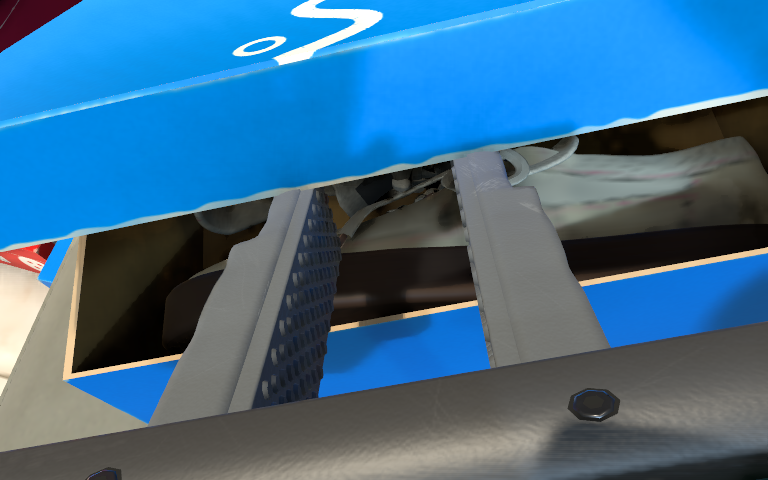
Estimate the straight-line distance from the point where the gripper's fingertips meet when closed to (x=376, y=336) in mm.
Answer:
67

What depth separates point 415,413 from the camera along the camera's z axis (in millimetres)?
72

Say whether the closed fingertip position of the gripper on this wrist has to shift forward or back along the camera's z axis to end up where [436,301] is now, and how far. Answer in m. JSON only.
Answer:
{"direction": "forward", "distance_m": 0.062}

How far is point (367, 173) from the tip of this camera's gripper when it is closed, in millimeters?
18

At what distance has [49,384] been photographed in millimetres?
367

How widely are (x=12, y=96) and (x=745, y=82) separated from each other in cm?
17.8

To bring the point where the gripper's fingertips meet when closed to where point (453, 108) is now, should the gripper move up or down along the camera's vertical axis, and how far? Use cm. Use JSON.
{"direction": "up", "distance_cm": 1.9}

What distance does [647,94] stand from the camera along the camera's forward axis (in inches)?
6.27

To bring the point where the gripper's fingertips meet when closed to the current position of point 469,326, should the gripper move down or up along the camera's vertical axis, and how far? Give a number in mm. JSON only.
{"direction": "down", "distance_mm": 40}

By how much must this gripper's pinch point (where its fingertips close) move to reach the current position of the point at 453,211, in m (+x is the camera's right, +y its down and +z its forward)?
(0.024, 0.000, 0.086)

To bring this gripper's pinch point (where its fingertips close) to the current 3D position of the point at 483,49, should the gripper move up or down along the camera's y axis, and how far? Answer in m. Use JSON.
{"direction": "up", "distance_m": 0.031}

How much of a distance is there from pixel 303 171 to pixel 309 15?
46 millimetres

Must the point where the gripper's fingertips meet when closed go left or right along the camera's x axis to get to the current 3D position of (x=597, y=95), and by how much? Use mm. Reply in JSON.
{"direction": "right", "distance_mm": 46}

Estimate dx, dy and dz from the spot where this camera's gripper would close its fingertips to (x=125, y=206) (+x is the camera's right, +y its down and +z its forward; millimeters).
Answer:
(-66, 2, -12)

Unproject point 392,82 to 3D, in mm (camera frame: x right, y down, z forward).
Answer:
(2, -35, 158)

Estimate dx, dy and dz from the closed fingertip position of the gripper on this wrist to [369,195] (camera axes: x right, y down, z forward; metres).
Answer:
(-0.009, -0.011, 0.153)

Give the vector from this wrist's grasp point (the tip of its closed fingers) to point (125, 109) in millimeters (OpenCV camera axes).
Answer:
(-61, -19, -25)

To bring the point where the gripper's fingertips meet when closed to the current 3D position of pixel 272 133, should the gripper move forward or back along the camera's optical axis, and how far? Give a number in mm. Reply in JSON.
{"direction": "back", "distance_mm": 22}

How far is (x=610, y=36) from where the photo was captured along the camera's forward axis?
153 mm

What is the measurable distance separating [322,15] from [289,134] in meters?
0.038
